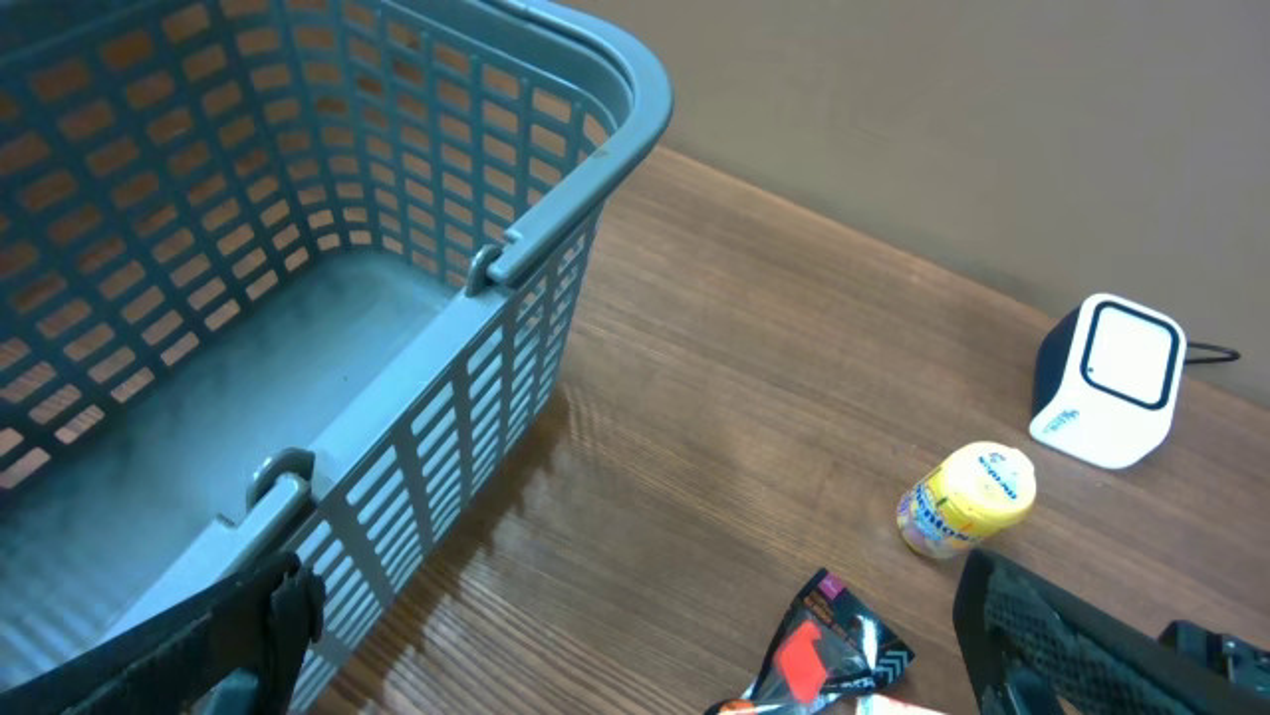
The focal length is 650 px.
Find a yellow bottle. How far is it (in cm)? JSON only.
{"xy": [973, 497], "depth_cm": 42.5}
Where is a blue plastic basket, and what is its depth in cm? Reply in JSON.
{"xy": [310, 175], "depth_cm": 47.8}
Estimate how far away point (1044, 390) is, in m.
0.57
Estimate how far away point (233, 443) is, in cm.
43.7
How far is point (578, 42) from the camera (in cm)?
33.0
